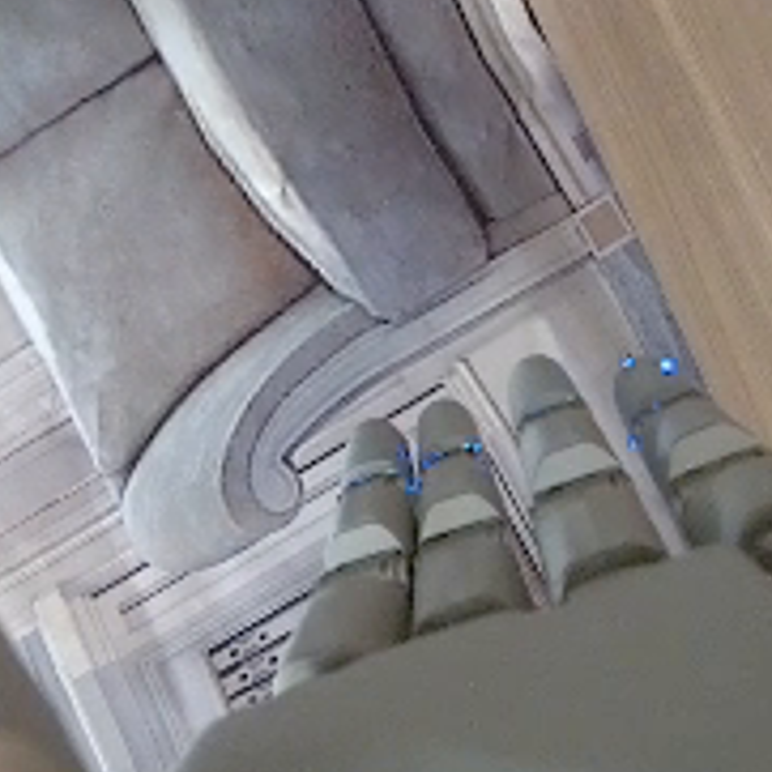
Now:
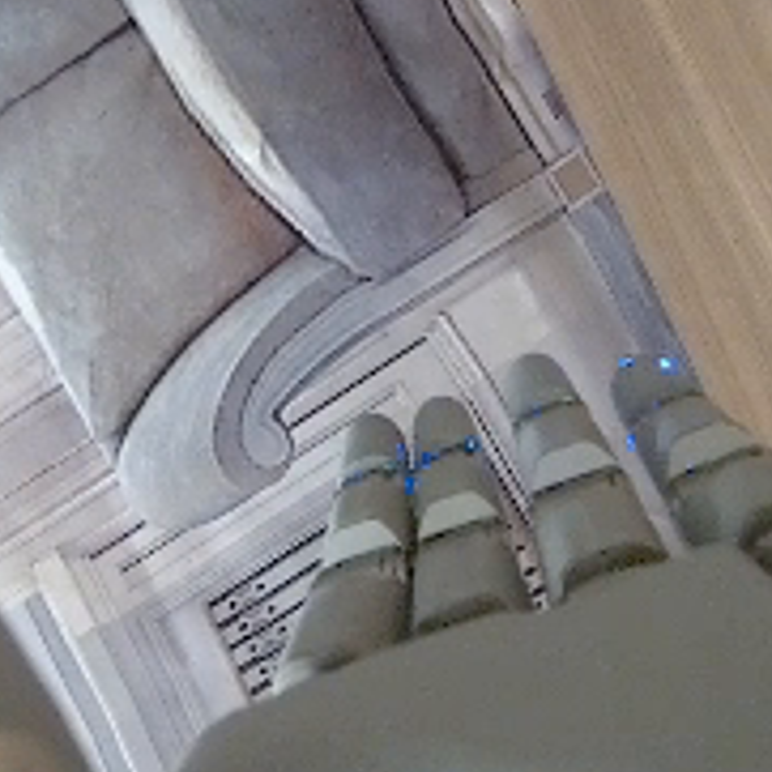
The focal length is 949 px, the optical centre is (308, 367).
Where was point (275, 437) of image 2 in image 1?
[284, 480]
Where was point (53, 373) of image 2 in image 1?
[63, 406]
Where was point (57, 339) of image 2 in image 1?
[69, 371]
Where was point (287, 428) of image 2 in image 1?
[298, 471]
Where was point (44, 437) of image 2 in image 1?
[51, 470]
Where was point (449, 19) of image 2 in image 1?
[478, 59]
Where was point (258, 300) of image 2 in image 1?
[272, 339]
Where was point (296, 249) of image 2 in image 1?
[313, 288]
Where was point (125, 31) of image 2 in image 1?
[149, 65]
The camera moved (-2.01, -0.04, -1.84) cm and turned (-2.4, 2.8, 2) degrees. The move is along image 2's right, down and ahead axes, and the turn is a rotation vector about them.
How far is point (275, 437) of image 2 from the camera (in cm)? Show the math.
Same point in image 1: (284, 480)
Lens distortion: small, but non-square pixels can throw off triangulation
Depth: about 59.7 cm
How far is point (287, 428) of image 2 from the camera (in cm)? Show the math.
Same point in image 1: (298, 471)
Lens distortion: small, but non-square pixels can throw off triangulation
Depth: about 59.7 cm
